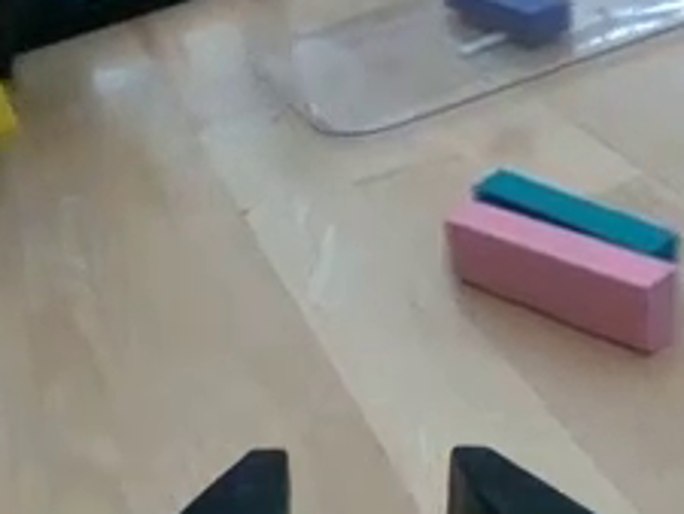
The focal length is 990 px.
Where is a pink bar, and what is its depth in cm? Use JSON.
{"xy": [542, 266], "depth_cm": 30.1}
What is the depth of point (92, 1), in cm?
64.4
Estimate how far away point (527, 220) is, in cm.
31.3
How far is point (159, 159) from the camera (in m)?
0.466
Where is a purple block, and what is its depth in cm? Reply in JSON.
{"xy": [500, 4], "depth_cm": 43.0}
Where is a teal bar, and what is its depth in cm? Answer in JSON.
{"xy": [506, 190], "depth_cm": 32.7}
